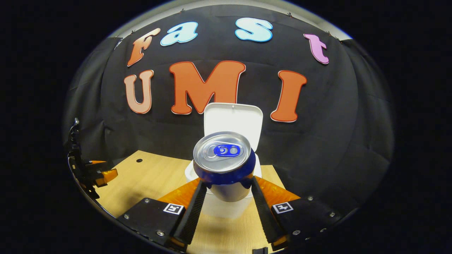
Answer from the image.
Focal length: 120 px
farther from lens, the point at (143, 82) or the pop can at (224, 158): The point at (143, 82)
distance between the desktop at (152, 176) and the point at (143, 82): 606 mm
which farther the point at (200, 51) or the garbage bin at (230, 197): The point at (200, 51)
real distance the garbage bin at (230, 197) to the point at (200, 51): 584 mm
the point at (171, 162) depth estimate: 663 mm
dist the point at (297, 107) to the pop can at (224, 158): 551 mm
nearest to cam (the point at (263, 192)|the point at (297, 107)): The point at (263, 192)
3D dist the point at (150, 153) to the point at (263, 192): 885 mm
